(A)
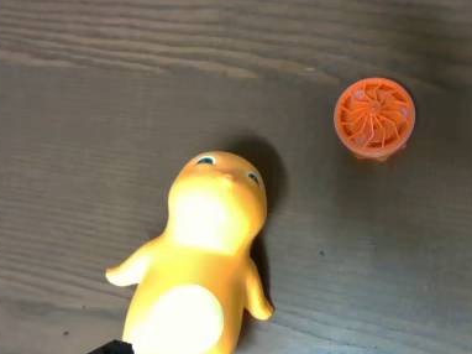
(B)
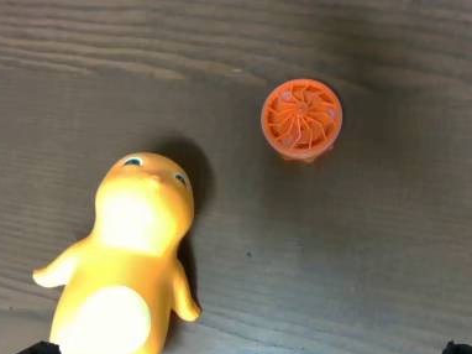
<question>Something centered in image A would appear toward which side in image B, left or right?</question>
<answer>Left.</answer>
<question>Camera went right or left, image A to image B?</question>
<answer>Right.</answer>
